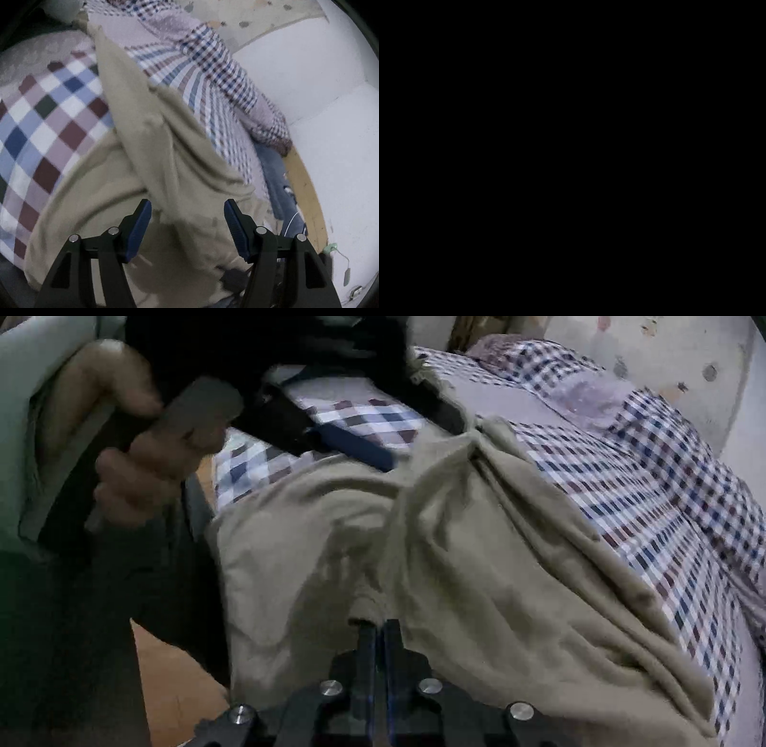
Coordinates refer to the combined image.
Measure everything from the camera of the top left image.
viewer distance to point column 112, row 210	5.0 inches
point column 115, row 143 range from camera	5.8 inches
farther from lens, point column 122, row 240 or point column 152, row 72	Point column 152, row 72
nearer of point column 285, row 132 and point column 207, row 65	Point column 207, row 65
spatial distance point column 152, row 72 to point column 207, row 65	22.9 inches
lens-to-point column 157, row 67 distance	13.6 inches
